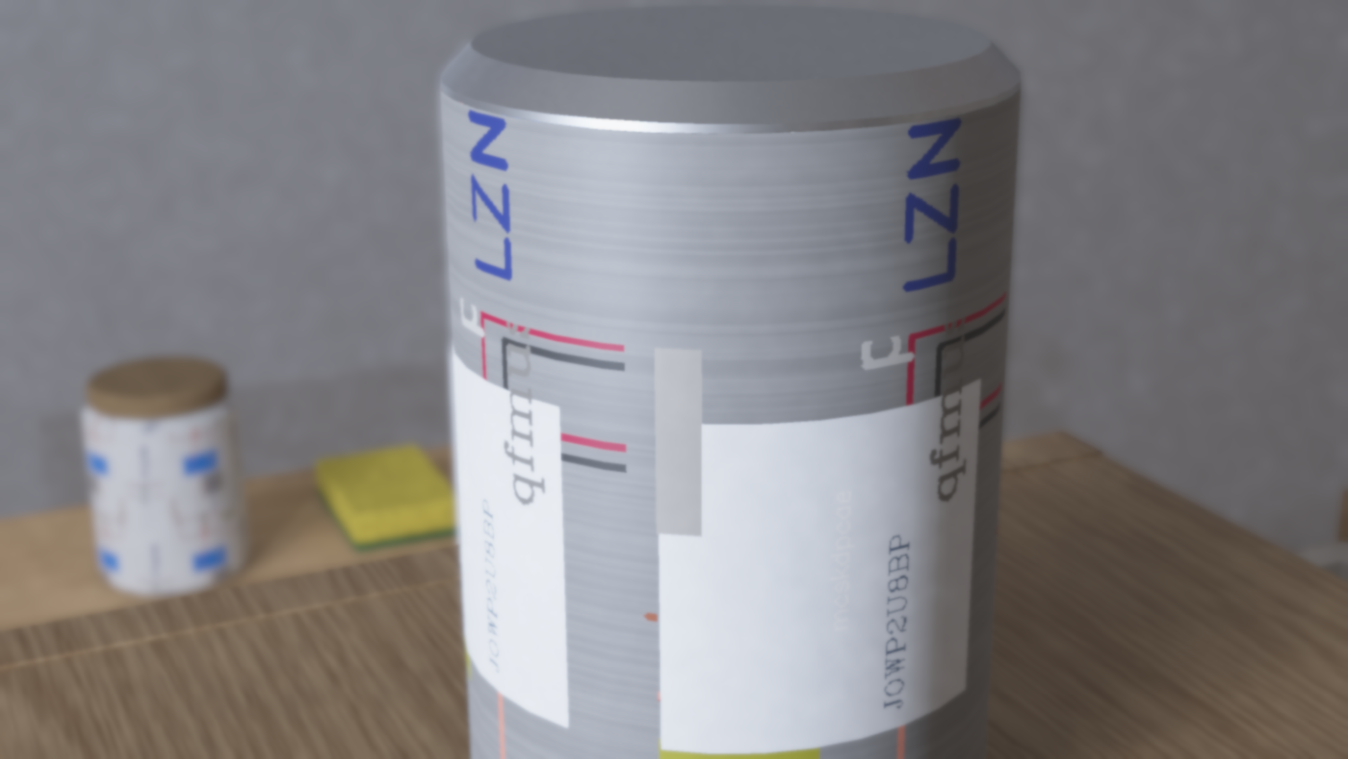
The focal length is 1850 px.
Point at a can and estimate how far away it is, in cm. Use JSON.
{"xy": [729, 379], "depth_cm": 21.1}
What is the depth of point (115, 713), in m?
0.294
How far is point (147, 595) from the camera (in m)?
1.112
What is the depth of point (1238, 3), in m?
3.005
